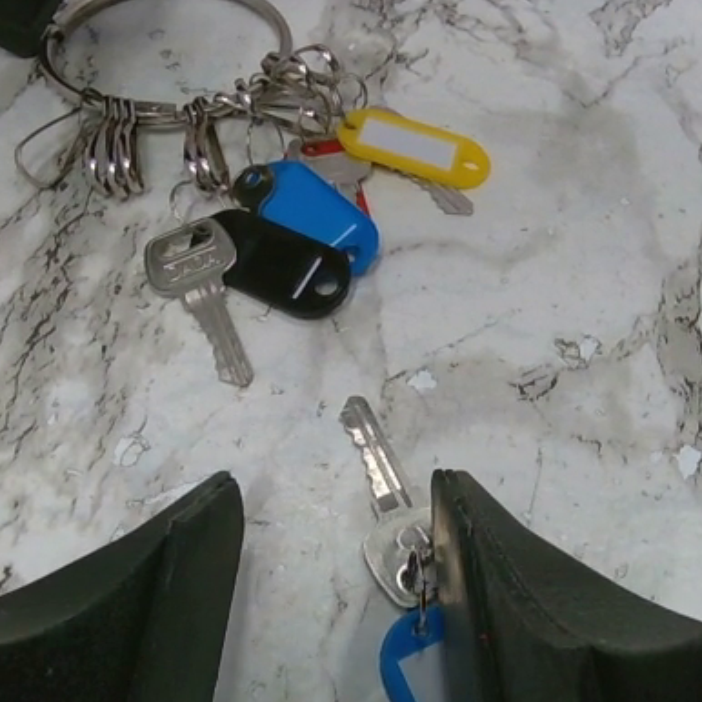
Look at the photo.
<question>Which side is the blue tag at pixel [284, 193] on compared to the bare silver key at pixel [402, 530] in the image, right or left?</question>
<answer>left</answer>
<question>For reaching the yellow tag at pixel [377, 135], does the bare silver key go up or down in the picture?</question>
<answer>up</answer>
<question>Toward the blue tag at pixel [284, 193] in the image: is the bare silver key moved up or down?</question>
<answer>up</answer>
